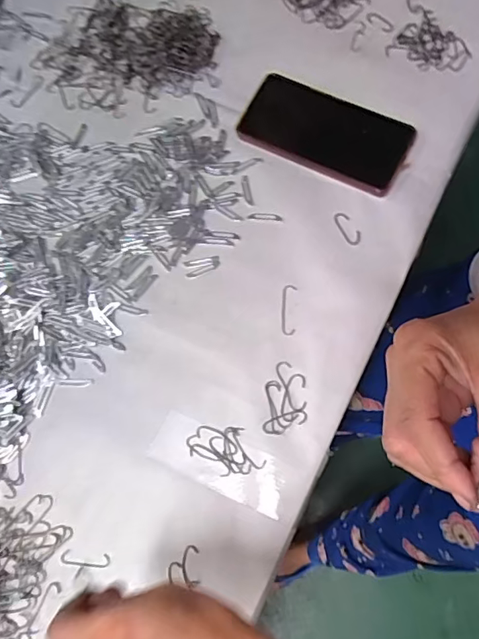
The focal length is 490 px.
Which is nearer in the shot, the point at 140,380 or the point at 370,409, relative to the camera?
the point at 140,380

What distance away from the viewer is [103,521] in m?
0.425

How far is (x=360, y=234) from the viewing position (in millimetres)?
456

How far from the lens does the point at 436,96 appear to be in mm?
478

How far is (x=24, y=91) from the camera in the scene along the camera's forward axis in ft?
1.823

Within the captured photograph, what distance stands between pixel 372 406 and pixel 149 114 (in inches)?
15.64

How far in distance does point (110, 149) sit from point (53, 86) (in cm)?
9.8

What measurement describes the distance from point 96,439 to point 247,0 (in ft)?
1.560

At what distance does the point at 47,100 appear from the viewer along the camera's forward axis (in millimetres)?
546

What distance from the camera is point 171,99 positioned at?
1.732 ft

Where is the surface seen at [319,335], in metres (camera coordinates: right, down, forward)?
(0.075, 0.015, 0.435)

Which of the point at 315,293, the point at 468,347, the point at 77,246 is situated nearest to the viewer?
the point at 468,347

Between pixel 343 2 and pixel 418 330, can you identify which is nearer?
pixel 418 330

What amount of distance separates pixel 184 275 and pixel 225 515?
0.222 meters

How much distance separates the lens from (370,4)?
0.518 m

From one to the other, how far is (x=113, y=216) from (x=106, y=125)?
10.3 cm

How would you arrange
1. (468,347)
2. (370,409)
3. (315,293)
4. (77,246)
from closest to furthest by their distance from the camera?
(468,347)
(315,293)
(77,246)
(370,409)

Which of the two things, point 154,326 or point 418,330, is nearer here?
point 418,330

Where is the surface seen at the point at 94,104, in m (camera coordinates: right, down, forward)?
(-0.147, -0.222, 0.543)

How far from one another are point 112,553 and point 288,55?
50.6 cm

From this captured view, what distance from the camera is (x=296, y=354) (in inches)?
17.06

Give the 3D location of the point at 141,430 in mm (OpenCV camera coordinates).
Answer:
(-84, 100, 440)

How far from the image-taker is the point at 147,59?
534mm
